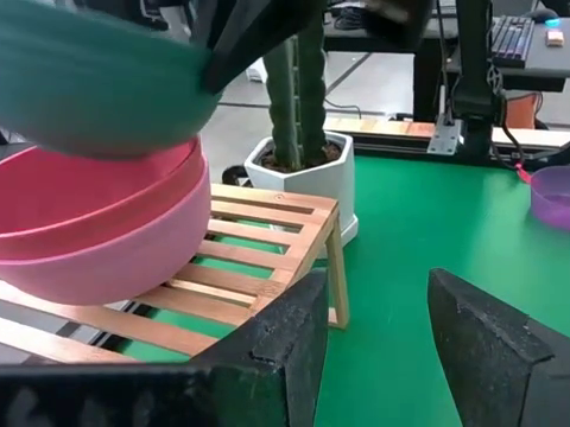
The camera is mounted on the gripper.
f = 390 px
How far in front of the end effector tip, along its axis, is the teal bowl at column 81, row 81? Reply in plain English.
8.1 cm along the approach axis.
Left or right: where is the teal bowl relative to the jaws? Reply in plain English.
I'd say left.
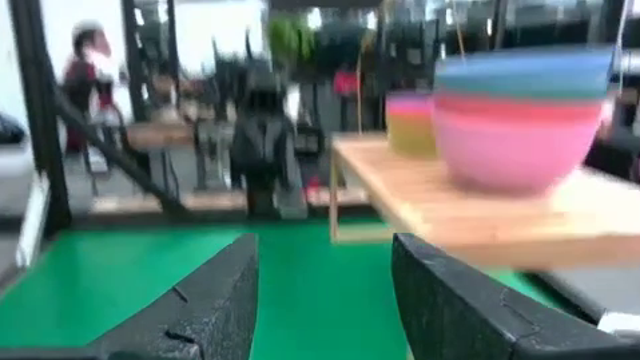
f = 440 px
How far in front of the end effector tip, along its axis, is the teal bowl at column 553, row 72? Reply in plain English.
26.9 cm along the approach axis.
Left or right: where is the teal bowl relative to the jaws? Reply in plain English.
I'd say right.
